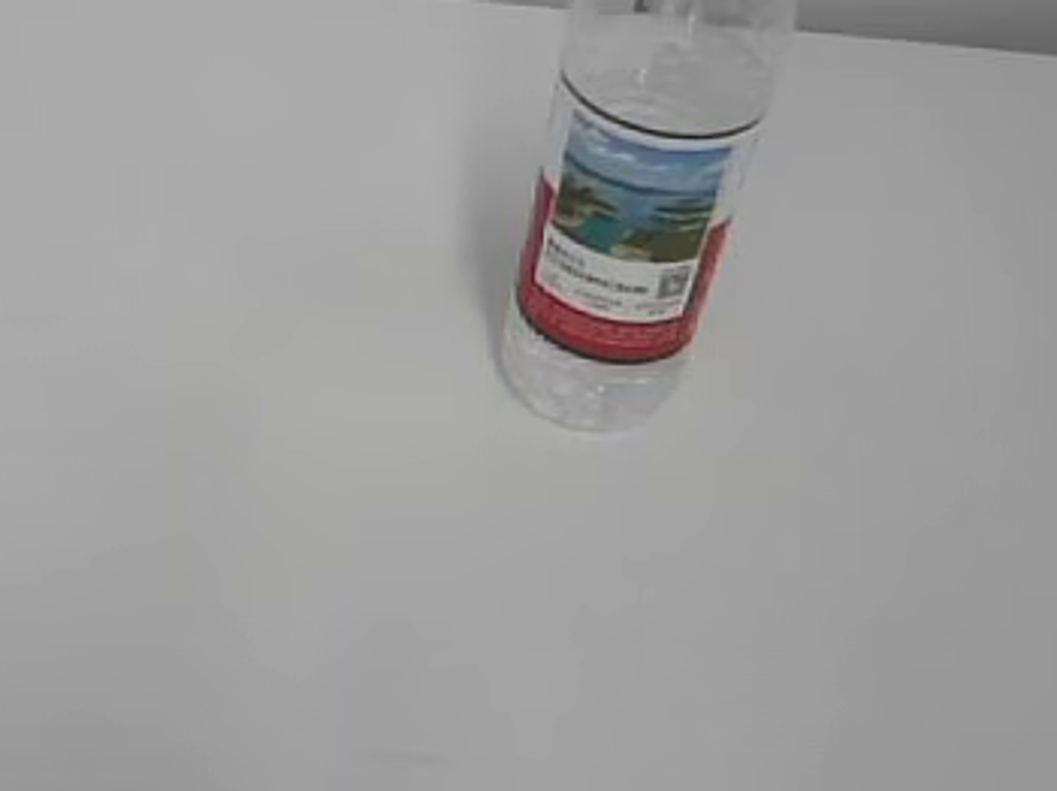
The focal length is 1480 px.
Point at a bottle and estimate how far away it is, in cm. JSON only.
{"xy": [635, 191], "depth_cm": 43.1}
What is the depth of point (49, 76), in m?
0.639
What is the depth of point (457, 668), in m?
0.437
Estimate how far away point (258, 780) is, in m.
0.406
